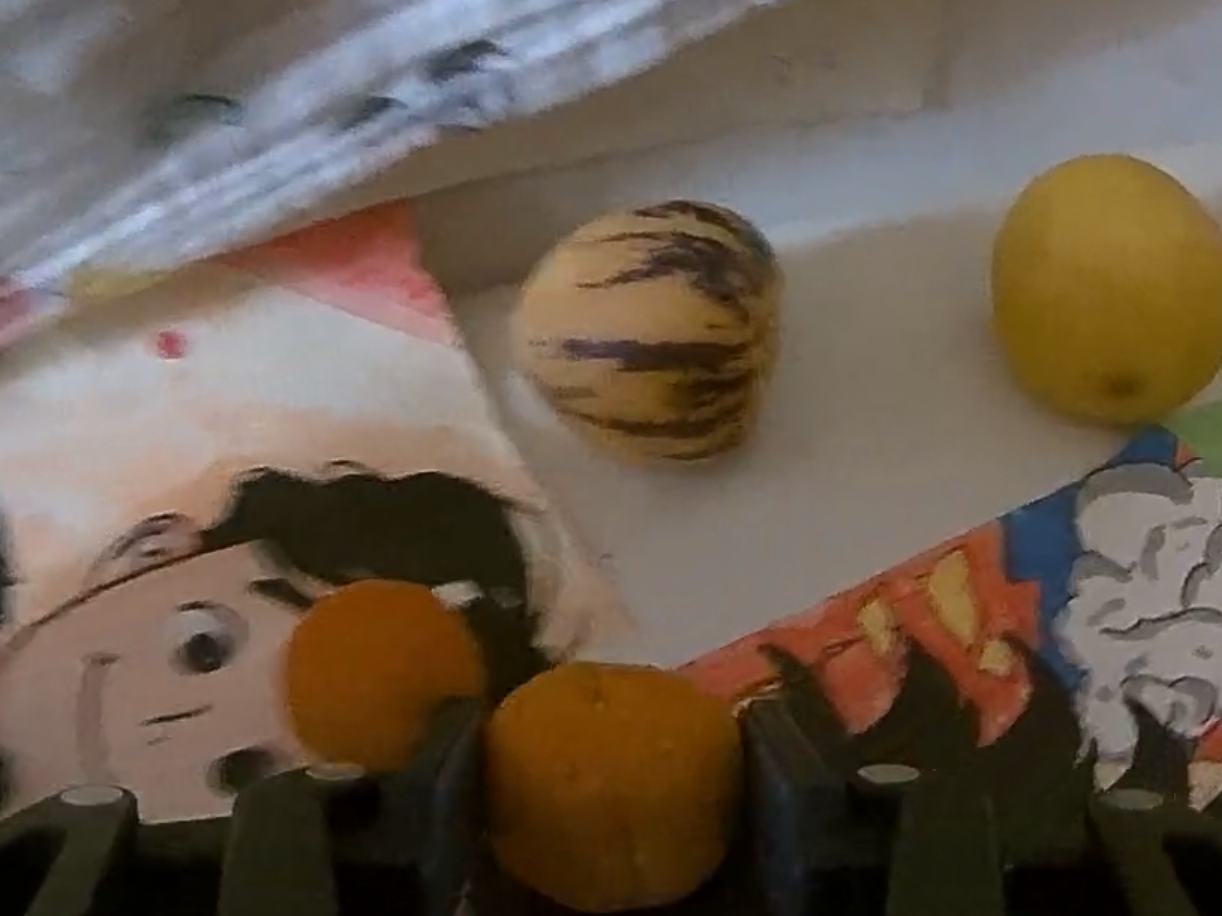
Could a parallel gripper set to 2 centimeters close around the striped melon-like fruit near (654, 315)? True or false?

False.

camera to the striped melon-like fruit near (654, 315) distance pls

Roughly 20.3 centimeters.

